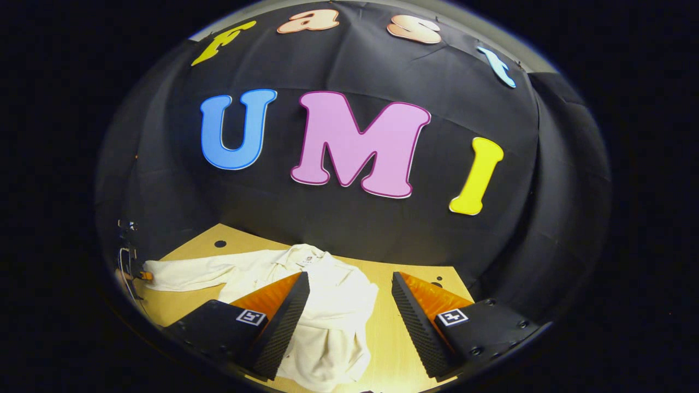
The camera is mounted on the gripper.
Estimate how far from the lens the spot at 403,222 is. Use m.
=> 0.556 meters.
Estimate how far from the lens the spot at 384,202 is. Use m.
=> 0.525 meters.
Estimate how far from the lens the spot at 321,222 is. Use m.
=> 0.583 meters.
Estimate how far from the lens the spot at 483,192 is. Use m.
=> 0.500 meters.
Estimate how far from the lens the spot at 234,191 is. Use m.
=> 0.544 meters.
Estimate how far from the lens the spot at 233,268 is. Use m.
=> 0.430 meters.
